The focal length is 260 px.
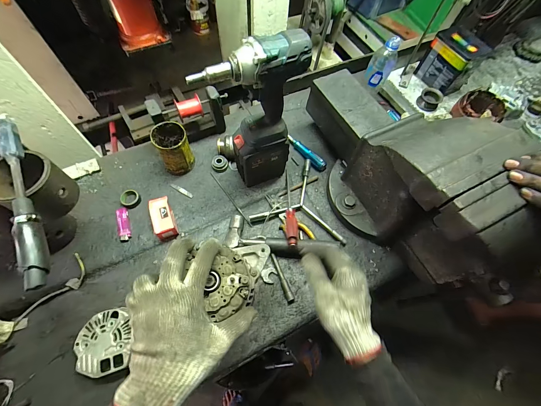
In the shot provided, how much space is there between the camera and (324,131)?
67.4 cm

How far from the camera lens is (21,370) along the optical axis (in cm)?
47.7

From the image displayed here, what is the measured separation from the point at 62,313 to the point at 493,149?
0.824 meters

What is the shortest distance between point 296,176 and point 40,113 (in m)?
0.655

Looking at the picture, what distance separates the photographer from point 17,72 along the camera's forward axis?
0.540 m

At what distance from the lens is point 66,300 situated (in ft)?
1.723

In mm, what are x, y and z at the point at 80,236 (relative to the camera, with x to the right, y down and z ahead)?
(-426, 75, 575)

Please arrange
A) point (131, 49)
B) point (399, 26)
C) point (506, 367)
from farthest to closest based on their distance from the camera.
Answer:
1. point (506, 367)
2. point (399, 26)
3. point (131, 49)

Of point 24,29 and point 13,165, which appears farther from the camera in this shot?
point 24,29

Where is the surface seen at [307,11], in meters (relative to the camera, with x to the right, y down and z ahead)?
(0.126, -0.656, 0.879)

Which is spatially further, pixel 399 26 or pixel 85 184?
pixel 399 26

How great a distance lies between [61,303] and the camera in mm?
524

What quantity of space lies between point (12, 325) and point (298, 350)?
105.6 centimetres

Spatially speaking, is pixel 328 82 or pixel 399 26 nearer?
pixel 328 82

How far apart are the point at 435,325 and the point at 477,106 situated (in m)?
1.250

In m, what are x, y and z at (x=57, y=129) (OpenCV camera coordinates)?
(-0.569, -0.195, 0.684)

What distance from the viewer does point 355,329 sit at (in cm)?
32.6

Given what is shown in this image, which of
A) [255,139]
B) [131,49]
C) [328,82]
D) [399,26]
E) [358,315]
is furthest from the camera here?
[399,26]

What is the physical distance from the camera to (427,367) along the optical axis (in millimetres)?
1446

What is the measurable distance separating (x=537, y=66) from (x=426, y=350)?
1.420m

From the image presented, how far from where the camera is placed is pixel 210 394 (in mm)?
1212

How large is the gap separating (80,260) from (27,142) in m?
0.390

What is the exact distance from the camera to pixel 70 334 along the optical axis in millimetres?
506
